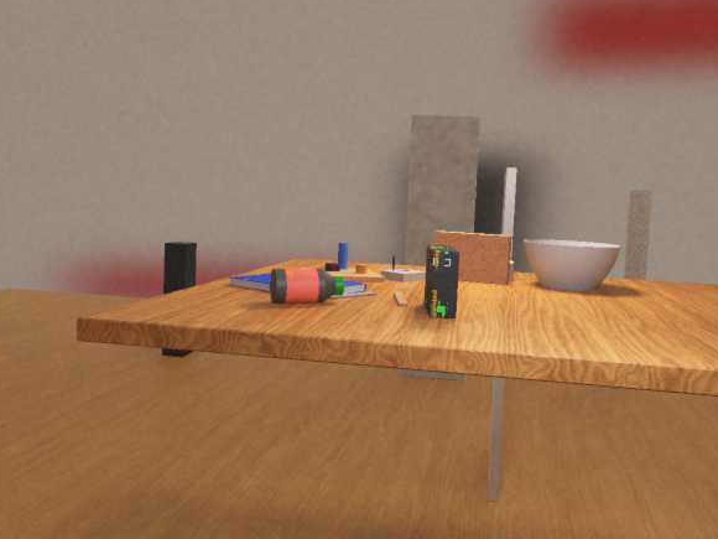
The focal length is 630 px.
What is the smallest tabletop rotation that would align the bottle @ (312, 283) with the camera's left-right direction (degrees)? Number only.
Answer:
18
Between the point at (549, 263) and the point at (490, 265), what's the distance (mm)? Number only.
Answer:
123
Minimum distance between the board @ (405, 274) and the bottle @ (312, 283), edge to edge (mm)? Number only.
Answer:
291
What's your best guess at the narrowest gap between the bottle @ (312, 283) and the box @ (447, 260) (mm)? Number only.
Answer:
127
